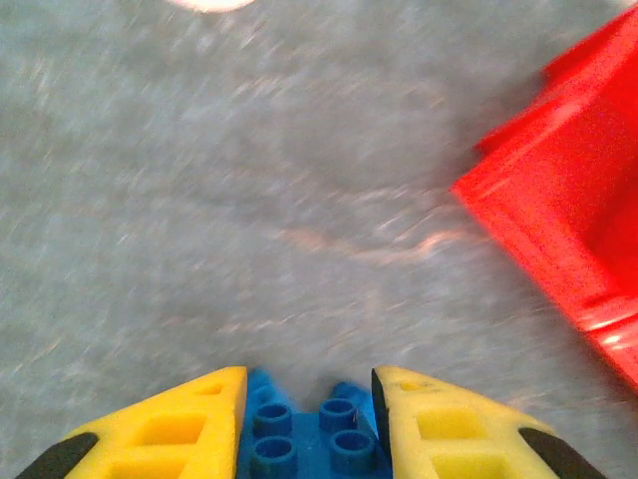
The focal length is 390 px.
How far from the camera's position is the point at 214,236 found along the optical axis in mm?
205

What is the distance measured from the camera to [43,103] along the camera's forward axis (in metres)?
0.192

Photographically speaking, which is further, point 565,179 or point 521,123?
point 565,179

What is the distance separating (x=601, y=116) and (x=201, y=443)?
1.163 feet

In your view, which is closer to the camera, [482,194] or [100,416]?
[100,416]

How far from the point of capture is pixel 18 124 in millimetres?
188

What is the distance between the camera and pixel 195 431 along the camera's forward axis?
2.87 inches

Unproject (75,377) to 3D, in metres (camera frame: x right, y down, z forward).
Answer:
(-0.110, 0.063, 0.178)

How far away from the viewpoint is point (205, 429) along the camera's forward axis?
6.6 centimetres

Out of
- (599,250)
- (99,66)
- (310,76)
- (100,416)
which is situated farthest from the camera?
(599,250)

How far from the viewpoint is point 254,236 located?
211 mm

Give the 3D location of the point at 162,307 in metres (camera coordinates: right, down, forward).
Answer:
(-0.075, 0.033, 0.193)

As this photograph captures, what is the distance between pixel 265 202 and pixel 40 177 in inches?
4.31

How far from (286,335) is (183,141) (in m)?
0.117

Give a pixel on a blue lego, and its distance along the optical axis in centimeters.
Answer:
(304,446), 8.3 centimeters

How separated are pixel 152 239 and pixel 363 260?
11.5 centimetres

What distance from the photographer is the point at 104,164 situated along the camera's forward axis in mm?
196

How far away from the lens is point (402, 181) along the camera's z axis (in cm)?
24.2
